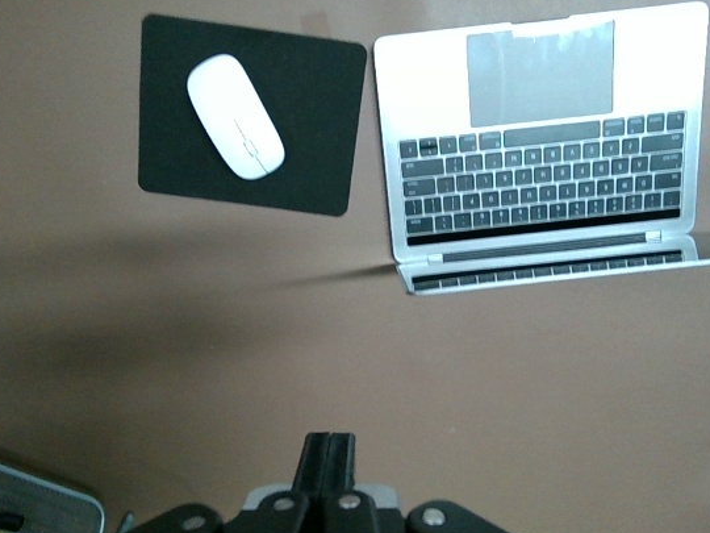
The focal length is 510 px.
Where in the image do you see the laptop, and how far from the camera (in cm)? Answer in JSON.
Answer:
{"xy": [543, 133], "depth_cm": 47.7}

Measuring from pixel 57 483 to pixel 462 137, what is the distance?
22.89 inches

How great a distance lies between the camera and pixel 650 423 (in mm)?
561

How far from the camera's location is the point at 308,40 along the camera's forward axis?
0.464 meters

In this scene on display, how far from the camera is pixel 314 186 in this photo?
49.8 centimetres

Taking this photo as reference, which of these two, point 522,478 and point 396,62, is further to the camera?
point 522,478

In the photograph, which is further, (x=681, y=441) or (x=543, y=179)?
(x=681, y=441)

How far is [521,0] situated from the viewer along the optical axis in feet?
1.490

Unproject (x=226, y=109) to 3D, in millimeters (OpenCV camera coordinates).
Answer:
(-115, -140, 458)

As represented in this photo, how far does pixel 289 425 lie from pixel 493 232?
304mm

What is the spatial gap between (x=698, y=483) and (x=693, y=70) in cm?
45.8

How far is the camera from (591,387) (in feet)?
1.807

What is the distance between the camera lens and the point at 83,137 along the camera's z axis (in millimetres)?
489

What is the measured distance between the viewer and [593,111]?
0.472 metres

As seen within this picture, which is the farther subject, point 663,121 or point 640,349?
point 640,349

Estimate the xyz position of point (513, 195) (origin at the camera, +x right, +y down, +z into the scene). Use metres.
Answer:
(0.154, -0.069, 0.493)

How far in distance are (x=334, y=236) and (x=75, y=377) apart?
0.323m

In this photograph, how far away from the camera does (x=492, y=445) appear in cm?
57.0
